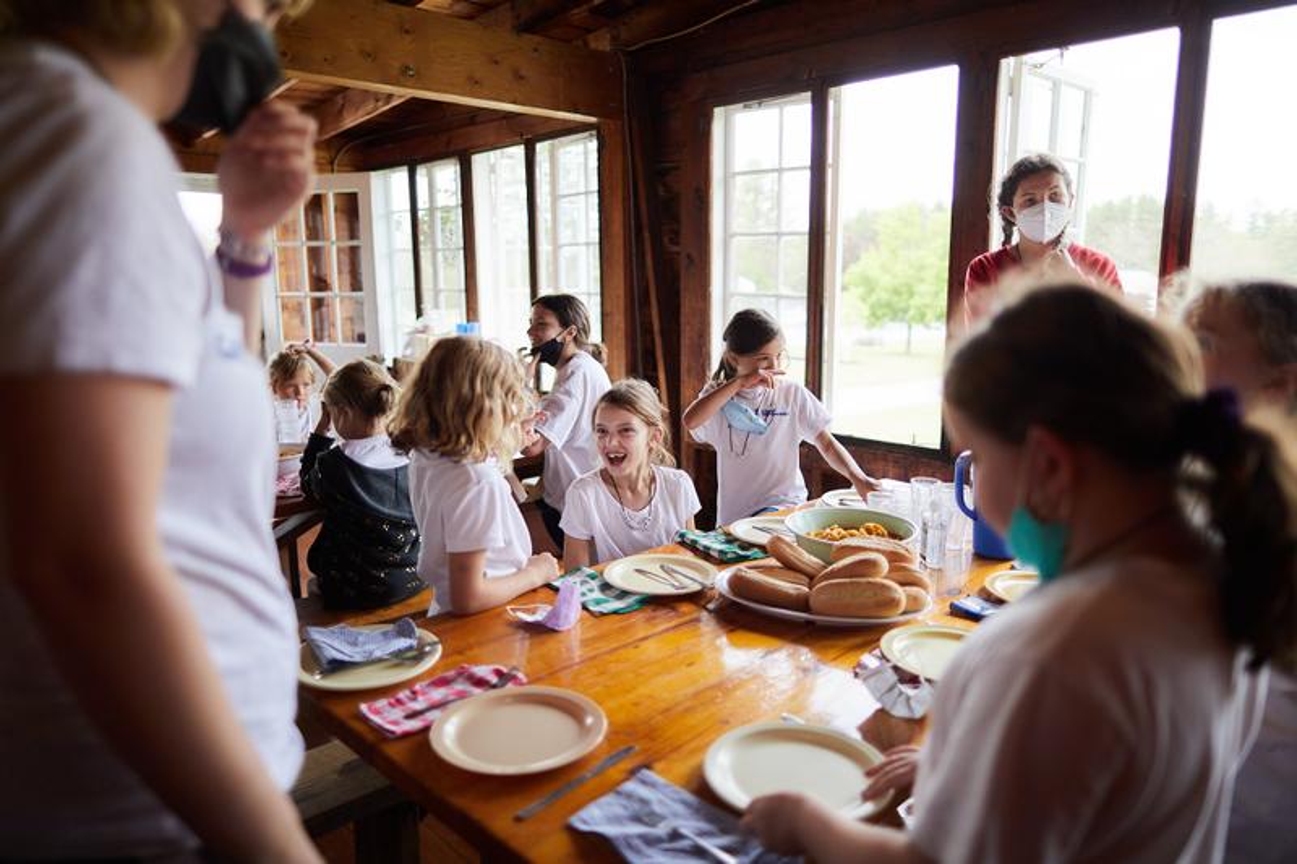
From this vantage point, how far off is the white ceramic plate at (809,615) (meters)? About 1.667 meters.
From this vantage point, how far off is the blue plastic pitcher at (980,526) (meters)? About 2.006 meters.
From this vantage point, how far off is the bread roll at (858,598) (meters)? About 1.648 meters.
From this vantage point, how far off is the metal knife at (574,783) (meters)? About 1.231 meters.
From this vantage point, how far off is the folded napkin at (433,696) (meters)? About 1.417 meters.
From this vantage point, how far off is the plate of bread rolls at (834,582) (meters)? About 1.672 meters.
